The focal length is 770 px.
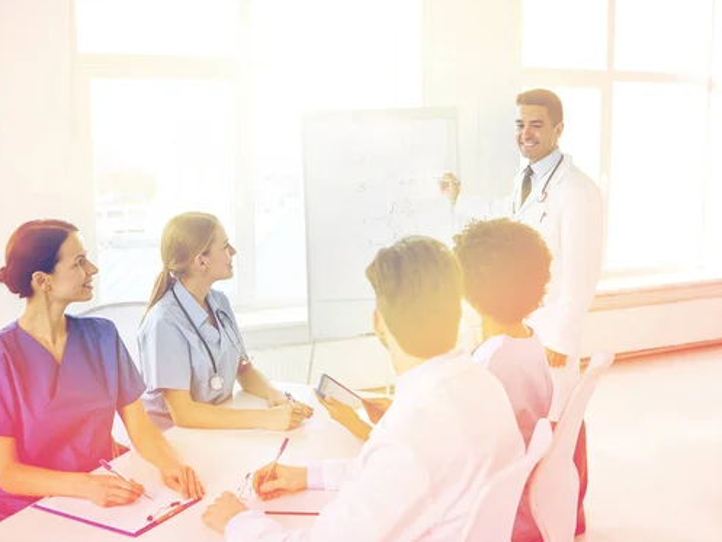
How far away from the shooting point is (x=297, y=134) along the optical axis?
434 cm

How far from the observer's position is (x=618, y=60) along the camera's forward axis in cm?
547

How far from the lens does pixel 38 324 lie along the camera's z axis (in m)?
1.77

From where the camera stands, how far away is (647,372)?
5.05m

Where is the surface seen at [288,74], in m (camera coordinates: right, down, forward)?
(-0.41, -1.10, 4.27)

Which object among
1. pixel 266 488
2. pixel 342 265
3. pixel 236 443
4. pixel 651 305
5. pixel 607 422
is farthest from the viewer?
pixel 651 305

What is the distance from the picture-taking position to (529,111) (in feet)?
10.2

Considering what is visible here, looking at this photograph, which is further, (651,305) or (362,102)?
(651,305)

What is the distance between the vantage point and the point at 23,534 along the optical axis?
139 centimetres

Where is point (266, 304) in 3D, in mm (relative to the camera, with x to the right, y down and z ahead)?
(-546, 193, 4421)

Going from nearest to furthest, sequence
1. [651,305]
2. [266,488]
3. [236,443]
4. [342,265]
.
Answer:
1. [266,488]
2. [236,443]
3. [342,265]
4. [651,305]

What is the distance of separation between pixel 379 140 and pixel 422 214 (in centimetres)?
39

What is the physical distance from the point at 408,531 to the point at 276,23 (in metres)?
3.56

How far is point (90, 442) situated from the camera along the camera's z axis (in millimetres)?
1853

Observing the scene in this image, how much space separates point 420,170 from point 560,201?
2.56 ft

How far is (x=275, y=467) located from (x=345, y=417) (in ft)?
1.23

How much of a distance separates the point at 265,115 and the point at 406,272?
316 cm

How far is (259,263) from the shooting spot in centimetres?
440

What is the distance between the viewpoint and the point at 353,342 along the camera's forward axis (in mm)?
4389

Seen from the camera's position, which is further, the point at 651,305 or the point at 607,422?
the point at 651,305

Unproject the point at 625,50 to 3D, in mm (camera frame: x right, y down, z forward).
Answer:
(1896, -1584, 5487)

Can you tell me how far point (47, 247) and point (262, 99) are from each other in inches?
104

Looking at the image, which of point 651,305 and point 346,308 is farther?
point 651,305
